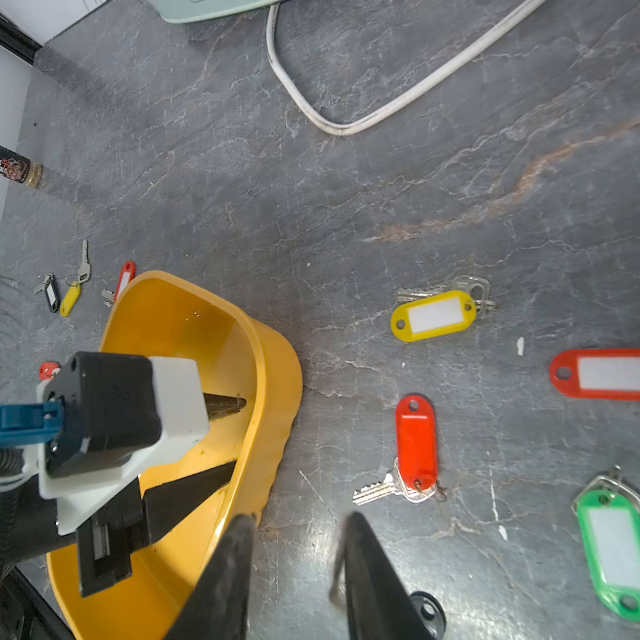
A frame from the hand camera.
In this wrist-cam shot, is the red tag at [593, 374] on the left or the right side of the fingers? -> right
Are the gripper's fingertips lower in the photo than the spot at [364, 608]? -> no
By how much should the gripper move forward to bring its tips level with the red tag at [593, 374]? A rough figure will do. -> 8 centimetres
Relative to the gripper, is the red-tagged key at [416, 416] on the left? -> no
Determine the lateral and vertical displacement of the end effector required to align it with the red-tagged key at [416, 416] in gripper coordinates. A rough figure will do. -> 7 centimetres right, 5 centimetres down
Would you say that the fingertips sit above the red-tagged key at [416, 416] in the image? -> no
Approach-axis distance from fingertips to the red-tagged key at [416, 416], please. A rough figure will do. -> 10 centimetres
